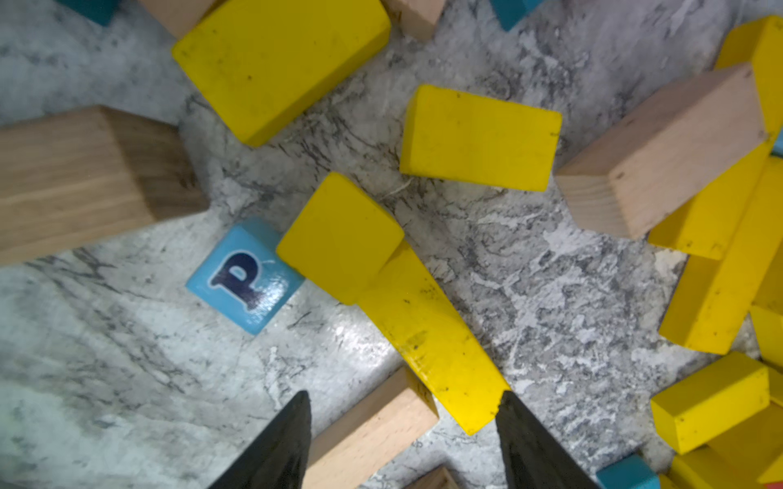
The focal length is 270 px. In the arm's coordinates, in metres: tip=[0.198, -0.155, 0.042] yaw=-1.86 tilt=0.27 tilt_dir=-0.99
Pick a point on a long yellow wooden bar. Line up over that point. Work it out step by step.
Long yellow wooden bar: at (424, 339)
Where the gripper would land: (387, 344)
Error right in the picture ≈ 0.014 m
Error up in the picture ≈ 0.010 m
Picture right, in the arm's axes = (cos(yaw), sin(yaw)) = (cos(-1.86), sin(-1.86)) = (-0.285, -0.958)
Picture up, in the arm's axes = (-sin(yaw), cos(yaw)) = (0.958, -0.285)
Move = error right × picture right + error up × picture up = 0.014 × (-0.285, -0.958) + 0.010 × (0.958, -0.285) = (0.006, -0.016) m
New position = tip + move = (0.198, -0.155) + (0.006, -0.016) = (0.204, -0.171) m
Length of the move = √(0.006² + (-0.016)²) = 0.017 m
Lined up before moving (within 0.02 m)? 0.017 < 0.02, so yes
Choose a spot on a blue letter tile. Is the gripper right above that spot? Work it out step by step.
Blue letter tile: at (246, 275)
Where the gripper would land: (387, 344)
Error right in the picture ≈ -0.049 m
Error up in the picture ≈ 0.042 m
Picture right, in the arm's axes = (cos(yaw), sin(yaw)) = (cos(-1.86), sin(-1.86)) = (-0.285, -0.958)
Picture up, in the arm's axes = (-sin(yaw), cos(yaw)) = (0.958, -0.285)
Move = error right × picture right + error up × picture up = -0.049 × (-0.285, -0.958) + 0.042 × (0.958, -0.285) = (0.054, 0.035) m
New position = tip + move = (0.198, -0.155) + (0.054, 0.035) = (0.252, -0.120) m
Length of the move = √(0.054² + 0.035²) = 0.064 m
Lined up (within 0.02 m)? 0.064 ≥ 0.02, so no
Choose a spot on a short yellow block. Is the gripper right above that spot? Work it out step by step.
Short yellow block: at (338, 236)
Where the gripper would land: (387, 344)
Error right in the picture ≈ -0.017 m
Error up in the picture ≈ 0.055 m
Picture right, in the arm's axes = (cos(yaw), sin(yaw)) = (cos(-1.86), sin(-1.86)) = (-0.285, -0.958)
Picture up, in the arm's axes = (-sin(yaw), cos(yaw)) = (0.958, -0.285)
Move = error right × picture right + error up × picture up = -0.017 × (-0.285, -0.958) + 0.055 × (0.958, -0.285) = (0.058, 0.001) m
New position = tip + move = (0.198, -0.155) + (0.058, 0.001) = (0.256, -0.154) m
Length of the move = √(0.058² + 0.001²) = 0.058 m
Lined up (within 0.02 m)? 0.058 ≥ 0.02, so no
